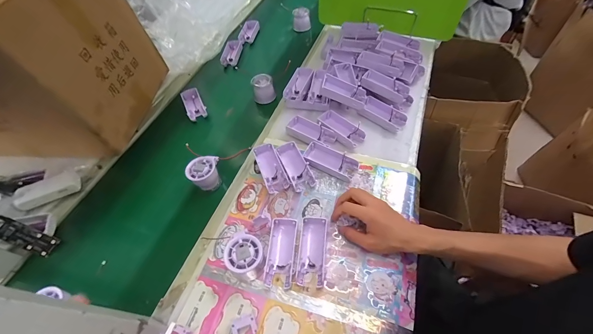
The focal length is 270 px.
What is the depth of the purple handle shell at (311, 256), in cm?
44.9
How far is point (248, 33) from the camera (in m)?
0.890
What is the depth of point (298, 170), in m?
0.531
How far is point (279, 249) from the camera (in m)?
0.437
